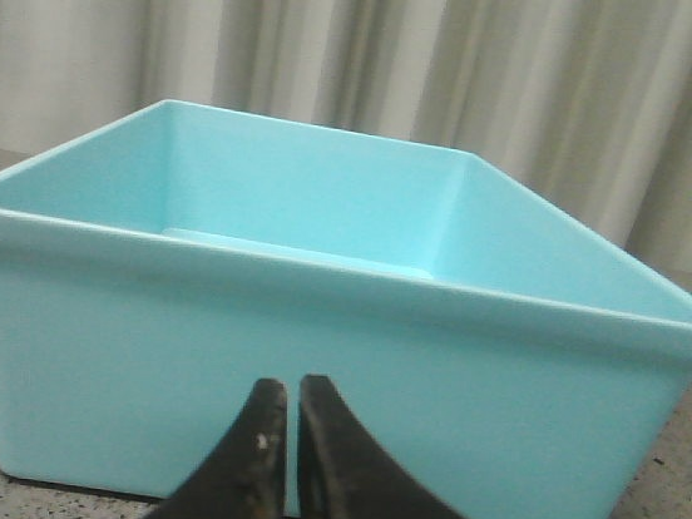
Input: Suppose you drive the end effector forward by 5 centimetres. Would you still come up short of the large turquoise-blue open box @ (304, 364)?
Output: Yes
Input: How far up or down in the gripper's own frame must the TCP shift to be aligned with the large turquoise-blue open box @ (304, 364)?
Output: Down by 2.5 centimetres
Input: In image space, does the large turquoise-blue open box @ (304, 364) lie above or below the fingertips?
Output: Above
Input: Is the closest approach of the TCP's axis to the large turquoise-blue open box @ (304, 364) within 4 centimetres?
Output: Yes
